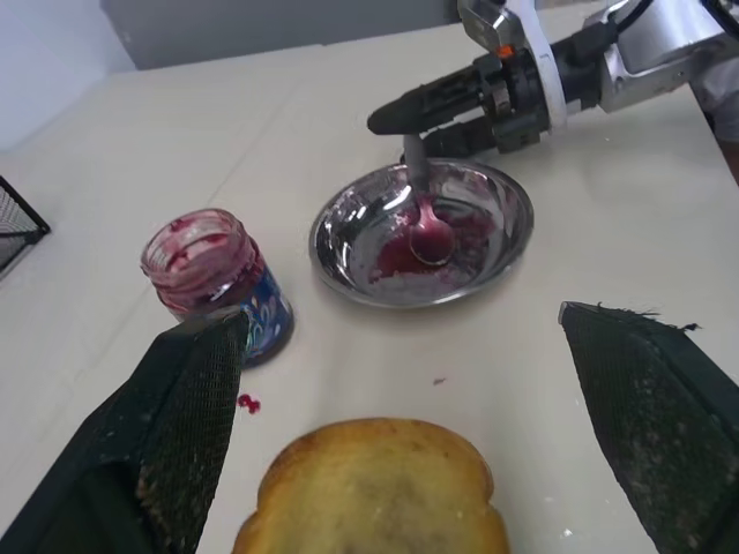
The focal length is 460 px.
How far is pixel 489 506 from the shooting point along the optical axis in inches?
6.80

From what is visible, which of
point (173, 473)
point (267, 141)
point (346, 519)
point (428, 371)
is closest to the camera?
point (173, 473)

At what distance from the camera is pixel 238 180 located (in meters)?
0.420

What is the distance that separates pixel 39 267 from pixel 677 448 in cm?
46.3

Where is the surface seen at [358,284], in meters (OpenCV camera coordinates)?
(-0.006, 0.001, 0.280)

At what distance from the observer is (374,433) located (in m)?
0.201

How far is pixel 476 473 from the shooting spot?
180mm

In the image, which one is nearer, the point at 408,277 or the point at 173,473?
the point at 173,473

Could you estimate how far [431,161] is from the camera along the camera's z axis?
32.2 cm

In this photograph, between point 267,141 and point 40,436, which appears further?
point 267,141

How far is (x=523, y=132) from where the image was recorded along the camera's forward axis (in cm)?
29.1

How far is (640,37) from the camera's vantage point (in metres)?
0.250

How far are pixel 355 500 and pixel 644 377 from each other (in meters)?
0.141

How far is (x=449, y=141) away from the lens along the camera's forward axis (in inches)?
12.78

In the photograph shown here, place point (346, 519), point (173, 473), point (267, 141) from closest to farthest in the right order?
1. point (173, 473)
2. point (346, 519)
3. point (267, 141)

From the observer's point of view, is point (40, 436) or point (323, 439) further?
point (40, 436)

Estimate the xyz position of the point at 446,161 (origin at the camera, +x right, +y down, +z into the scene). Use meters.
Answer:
(0.054, -0.085, 0.318)

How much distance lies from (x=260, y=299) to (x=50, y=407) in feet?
0.514

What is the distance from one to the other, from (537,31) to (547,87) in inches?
1.38

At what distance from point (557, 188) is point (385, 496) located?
0.232 metres

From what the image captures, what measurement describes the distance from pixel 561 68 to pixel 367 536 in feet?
0.881

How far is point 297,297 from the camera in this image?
29.7cm

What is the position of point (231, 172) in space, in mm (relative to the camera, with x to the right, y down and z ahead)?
(-130, -105, 434)
